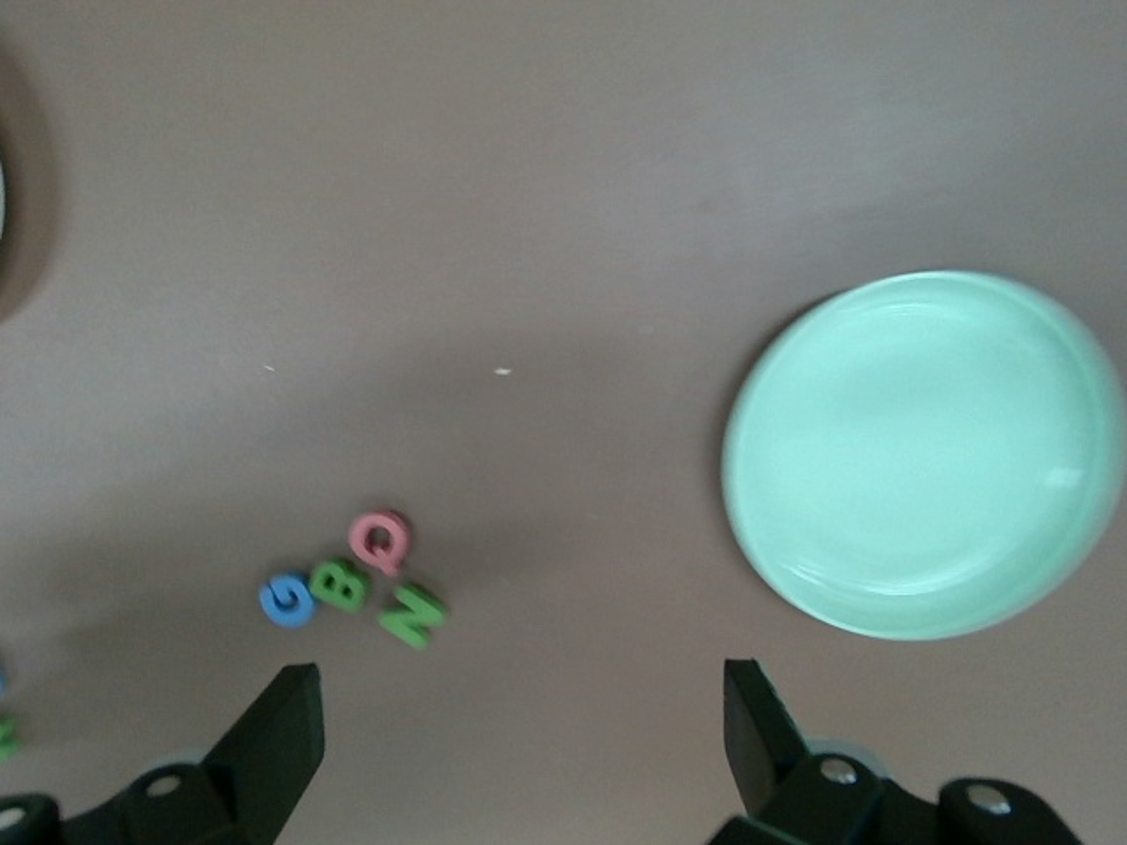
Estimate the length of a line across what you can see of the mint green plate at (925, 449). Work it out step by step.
Actual size ≈ 20.0 cm
Opposite edges: (924, 271), (924, 639)
Size in pixels = 639 - 271 = 368 px
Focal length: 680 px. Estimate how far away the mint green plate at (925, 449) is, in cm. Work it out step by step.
Distance from the camera = focal length * actual size / size in pixels = 680 * 20.0 / 368 = 37.0 cm
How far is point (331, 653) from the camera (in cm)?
41.9
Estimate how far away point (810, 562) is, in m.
0.386
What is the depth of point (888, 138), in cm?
34.4
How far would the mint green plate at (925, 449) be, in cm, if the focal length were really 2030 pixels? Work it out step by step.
Distance from the camera = focal length * actual size / size in pixels = 2030 * 20.0 / 368 = 110.3 cm
